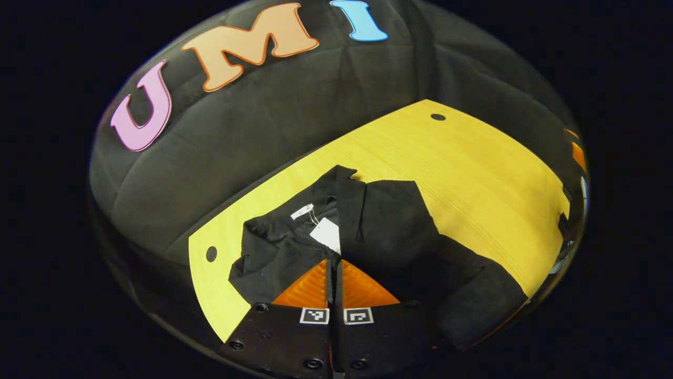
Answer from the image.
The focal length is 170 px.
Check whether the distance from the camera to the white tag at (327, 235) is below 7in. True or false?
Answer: false
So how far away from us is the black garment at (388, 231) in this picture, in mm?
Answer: approximately 253mm
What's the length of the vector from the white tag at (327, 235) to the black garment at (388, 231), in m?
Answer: approximately 0.107m
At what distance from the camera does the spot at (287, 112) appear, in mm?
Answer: approximately 418mm
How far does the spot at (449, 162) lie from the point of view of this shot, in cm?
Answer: approximately 32.3cm
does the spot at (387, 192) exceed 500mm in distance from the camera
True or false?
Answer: false
